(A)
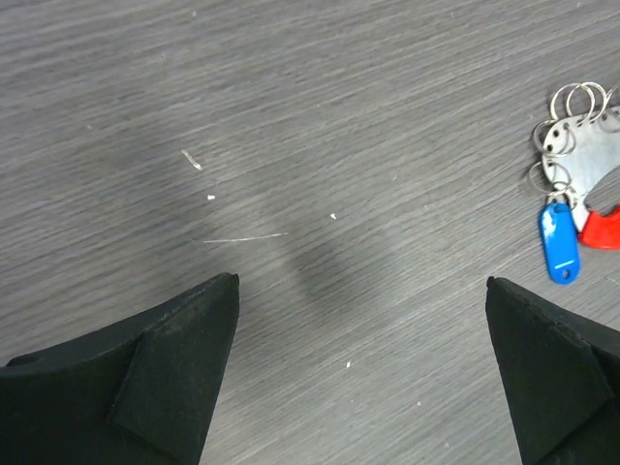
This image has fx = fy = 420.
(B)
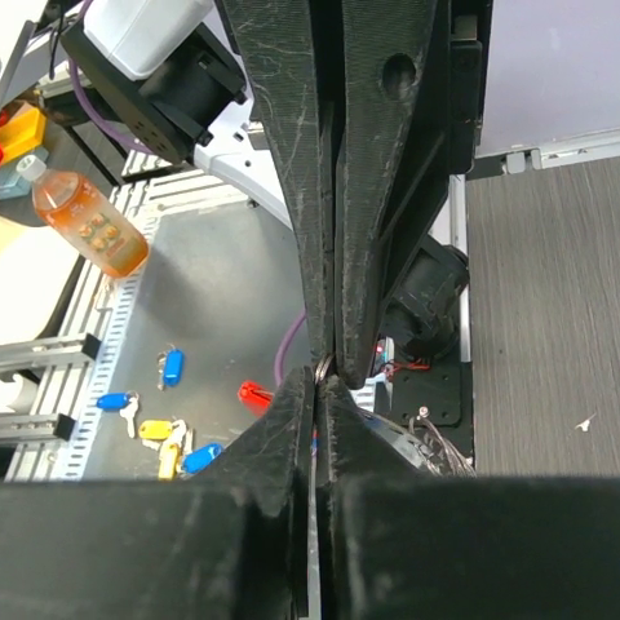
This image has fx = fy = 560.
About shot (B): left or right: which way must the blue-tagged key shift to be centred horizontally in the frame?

Right

